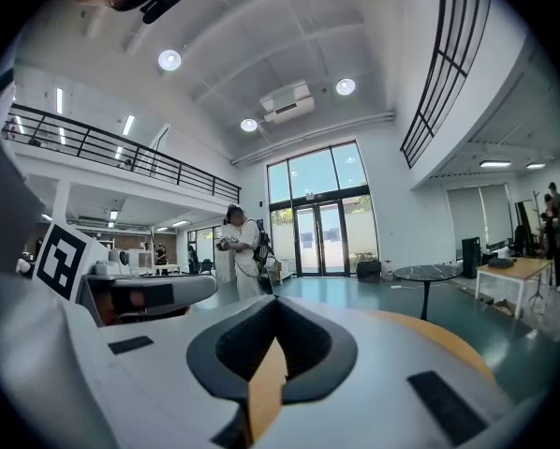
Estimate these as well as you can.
Measured from the camera, the spot at pixel (388,253) is 3.1 m away.
Of the spot at pixel (319,254) and the spot at pixel (257,147), the one sitting further away is the spot at pixel (257,147).
Along the optical axis, the spot at pixel (217,270) is offset behind the spot at pixel (375,248) by 1.6 m.
The estimated distance from the spot at pixel (375,248) to the spot at pixel (257,147) is 5.2 m.
distance from the spot at pixel (319,254) to the spot at pixel (387,167) is roughly 3.2 m
The spot at pixel (387,167) appears at a camera distance of 3.3 m.
The distance from the camera to the spot at pixel (369,127) is 3.5 m.
